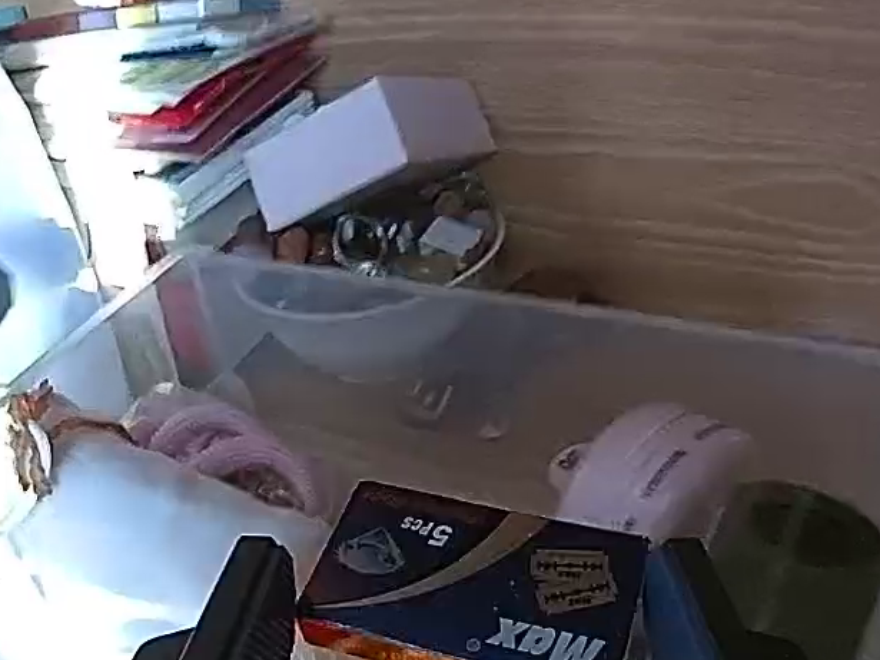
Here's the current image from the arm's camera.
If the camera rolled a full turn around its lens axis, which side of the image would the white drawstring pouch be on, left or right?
left
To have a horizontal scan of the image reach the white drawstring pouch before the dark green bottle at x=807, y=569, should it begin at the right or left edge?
left
